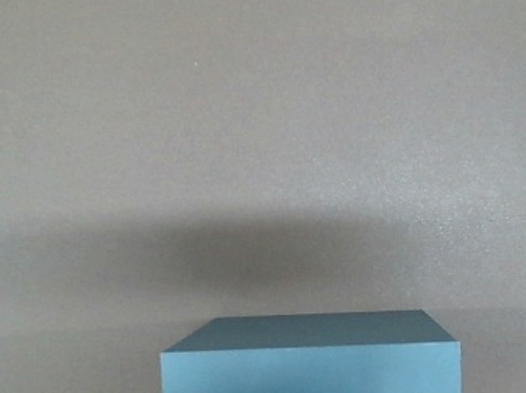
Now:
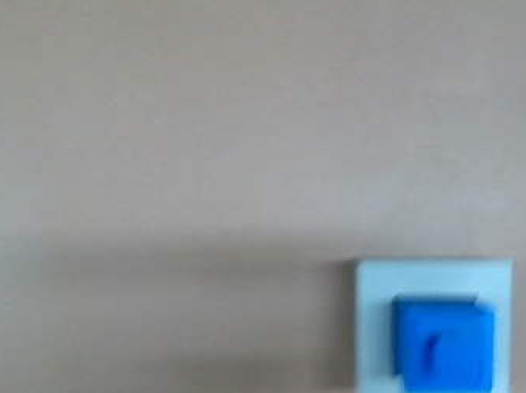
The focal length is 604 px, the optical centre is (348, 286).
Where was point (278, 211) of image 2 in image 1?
[84, 242]
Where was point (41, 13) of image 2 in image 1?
out of view
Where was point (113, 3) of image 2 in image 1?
out of view
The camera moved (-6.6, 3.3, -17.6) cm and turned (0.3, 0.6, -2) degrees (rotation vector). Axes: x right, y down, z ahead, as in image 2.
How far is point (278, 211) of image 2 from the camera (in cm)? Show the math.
Match in image 1: (84, 242)
Lens distortion: small
Without the rotation = (84, 242) rotated by (-0.3, -0.6, 2) degrees = (78, 236)
Parallax in x = 78 - 278 = -200 px
Pixels from centre = 78 - 348 = -270 px
Depth = (focal length × move right - pixels from centre × move ahead) / parallax = (604 × (-6.6) - (-270) × (-17.6)) / (-200) = (-3986.4 - 4752) / (-200) = -8738.4 / (-200) = 43.7 cm
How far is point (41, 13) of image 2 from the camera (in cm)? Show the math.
Match in image 1: out of view, so can't triangulate
Depth ≈ 42.2 cm
